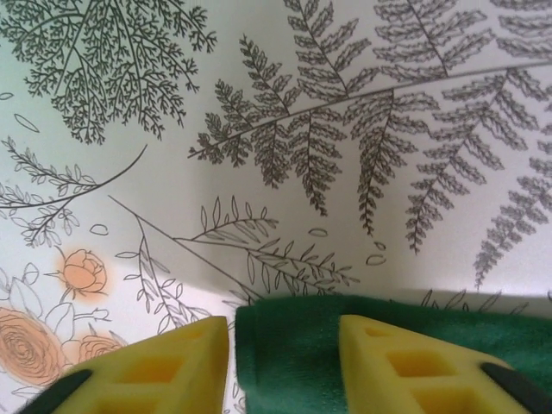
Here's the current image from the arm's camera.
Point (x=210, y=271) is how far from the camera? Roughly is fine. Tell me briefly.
Roughly 4 inches from the viewpoint.
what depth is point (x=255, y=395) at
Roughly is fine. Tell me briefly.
Maybe 4 inches.
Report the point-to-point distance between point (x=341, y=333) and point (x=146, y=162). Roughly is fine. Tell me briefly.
About 3 inches.
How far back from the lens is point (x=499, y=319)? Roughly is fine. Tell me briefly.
Estimated at 3 inches.
